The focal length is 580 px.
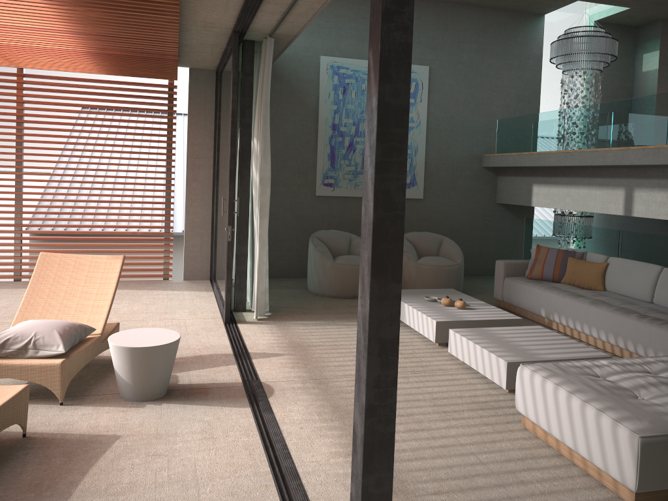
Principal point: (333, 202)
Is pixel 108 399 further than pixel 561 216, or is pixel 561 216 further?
pixel 561 216

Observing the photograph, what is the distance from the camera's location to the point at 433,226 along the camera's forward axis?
9.09 meters

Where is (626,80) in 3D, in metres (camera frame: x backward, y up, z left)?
(-9.92, 2.09, -5.03)

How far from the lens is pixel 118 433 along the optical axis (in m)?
3.35

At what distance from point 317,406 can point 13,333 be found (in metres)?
2.06

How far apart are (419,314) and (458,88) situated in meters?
4.68

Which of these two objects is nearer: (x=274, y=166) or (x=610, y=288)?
(x=610, y=288)

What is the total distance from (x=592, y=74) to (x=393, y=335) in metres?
8.27

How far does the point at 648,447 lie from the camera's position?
8.77ft

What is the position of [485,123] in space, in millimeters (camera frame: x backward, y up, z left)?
(-9244, 1259, -2432)

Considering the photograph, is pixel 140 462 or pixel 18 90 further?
pixel 18 90

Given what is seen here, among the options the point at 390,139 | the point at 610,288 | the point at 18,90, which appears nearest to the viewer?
the point at 390,139

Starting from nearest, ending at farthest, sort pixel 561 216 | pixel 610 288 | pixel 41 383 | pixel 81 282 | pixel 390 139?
pixel 390 139 < pixel 41 383 < pixel 81 282 < pixel 610 288 < pixel 561 216

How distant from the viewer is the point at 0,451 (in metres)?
3.09

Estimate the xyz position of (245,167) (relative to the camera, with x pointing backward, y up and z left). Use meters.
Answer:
(-6.24, 0.37, 0.96)

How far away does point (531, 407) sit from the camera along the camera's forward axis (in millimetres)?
3438

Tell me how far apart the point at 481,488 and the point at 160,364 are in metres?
2.14

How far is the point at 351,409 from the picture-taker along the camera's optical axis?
3.77 meters

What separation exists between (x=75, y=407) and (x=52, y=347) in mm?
416

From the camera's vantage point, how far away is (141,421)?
139 inches

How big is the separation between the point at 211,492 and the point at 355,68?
22.3 ft

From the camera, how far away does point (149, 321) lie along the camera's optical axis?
5863 mm

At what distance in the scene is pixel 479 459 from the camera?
125 inches
